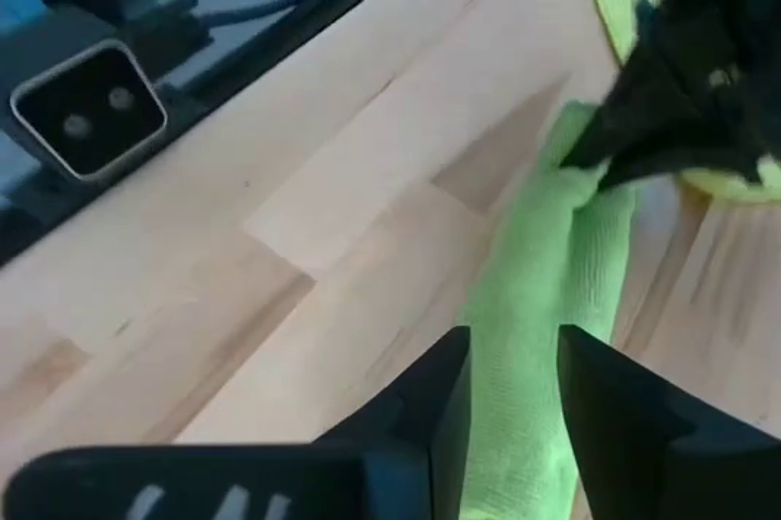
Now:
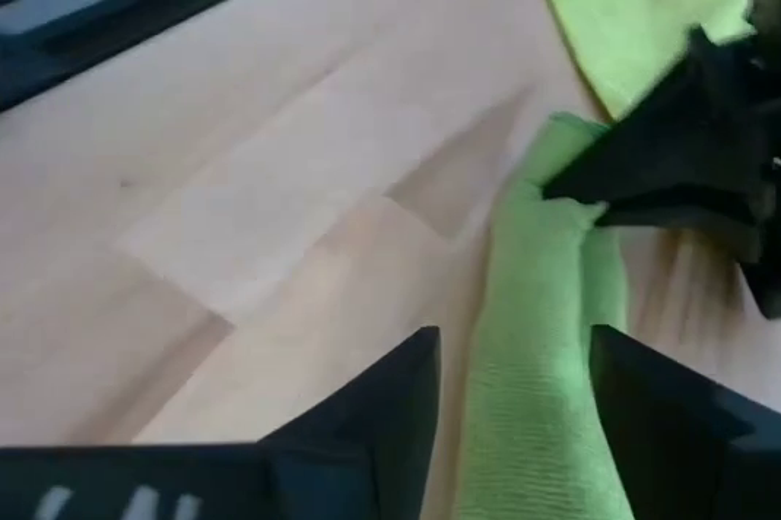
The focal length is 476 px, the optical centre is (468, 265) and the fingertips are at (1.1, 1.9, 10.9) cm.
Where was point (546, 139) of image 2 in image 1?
[559, 125]
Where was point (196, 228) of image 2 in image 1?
[292, 213]
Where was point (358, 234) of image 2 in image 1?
[405, 215]
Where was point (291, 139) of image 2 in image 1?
[358, 141]
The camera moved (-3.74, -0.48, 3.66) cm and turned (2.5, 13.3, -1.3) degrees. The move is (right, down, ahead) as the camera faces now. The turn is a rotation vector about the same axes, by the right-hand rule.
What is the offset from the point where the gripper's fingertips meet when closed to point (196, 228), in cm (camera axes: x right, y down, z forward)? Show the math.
Same point in image 1: (292, 213)
Lens distortion: small
Without the rotation = (292, 213) rotated by (-2.5, -13.3, 1.3) degrees = (154, 223)
Disparity in x = 154 − 196 = -42 px
Pixels from centre = 154 − 468 = -314 px
Depth = (focal length × move right − pixels from centre × move ahead) / disparity = (476 × (-3.74) − (-314) × 3.66) / (-42) = (-1780.24 − (-1149.24)) / (-42) = -631 / (-42) = 15.0 cm
Right of the camera = (x − centre x) × depth / focal length = (196 − 468) × 15.0 / 476 = -8.6 cm
Down from the camera = (y − centre y) × depth / focal length = (228 − 265) × 15.0 / 476 = -1.2 cm
From the fingertips = (right, down, depth) − fingertips = (-8.6, -1.2, 15.0) − (1.1, 1.9, 10.9) = (-9.7, -3.1, 4.1) cm
If I closed now, would that point be between the fingertips? no
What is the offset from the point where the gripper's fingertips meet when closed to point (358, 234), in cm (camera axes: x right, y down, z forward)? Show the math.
Same point in image 1: (405, 215)
Lens distortion: small
Without the rotation = (405, 215) rotated by (-2.5, -13.3, 1.3) degrees = (288, 231)
Disparity in x = 288 − 358 = -70 px
Pixels from centre = 288 − 468 = -180 px
Depth = (focal length × move right − pixels from centre × move ahead) / disparity = (476 × (-3.74) − (-180) × 3.66) / (-70) = (-1780.24 − (-658.8)) / (-70) = -1121.44 / (-70) = 16.0 cm
Right of the camera = (x − centre x) × depth / focal length = (358 − 468) × 16.0 / 476 = -3.7 cm
Down from the camera = (y − centre y) × depth / focal length = (234 − 265) × 16.0 / 476 = -1.0 cm
From the fingertips = (right, down, depth) − fingertips = (-3.7, -1.0, 16.0) − (1.1, 1.9, 10.9) = (-4.8, -2.9, 5.1) cm
If I closed now, would that point be between the fingertips? no
